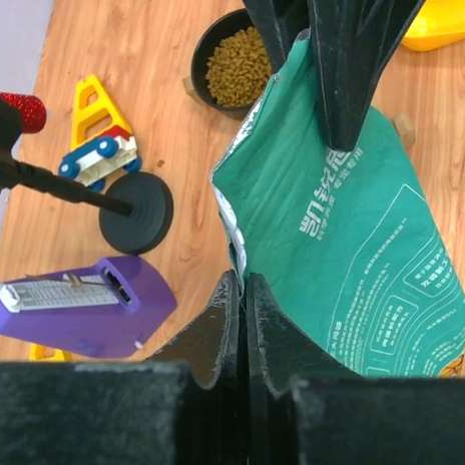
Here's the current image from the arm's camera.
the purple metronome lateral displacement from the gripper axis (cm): left by 15.8
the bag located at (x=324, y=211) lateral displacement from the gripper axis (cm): right by 3.1
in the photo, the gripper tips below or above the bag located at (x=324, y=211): below
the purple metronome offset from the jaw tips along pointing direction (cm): 13.1
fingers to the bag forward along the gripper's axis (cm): 3.0
